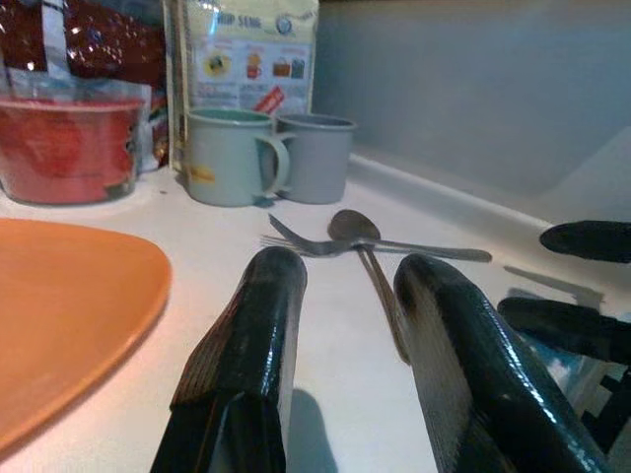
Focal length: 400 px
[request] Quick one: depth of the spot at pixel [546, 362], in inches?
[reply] 8.5 inches
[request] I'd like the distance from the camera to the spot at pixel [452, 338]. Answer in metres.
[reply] 0.068 metres
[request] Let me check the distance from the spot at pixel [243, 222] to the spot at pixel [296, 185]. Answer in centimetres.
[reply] 7.8 centimetres
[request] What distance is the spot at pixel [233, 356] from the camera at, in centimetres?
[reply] 6.2 centimetres
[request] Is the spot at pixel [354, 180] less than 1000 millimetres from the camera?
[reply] Yes
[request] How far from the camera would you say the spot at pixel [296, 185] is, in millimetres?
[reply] 404 millimetres
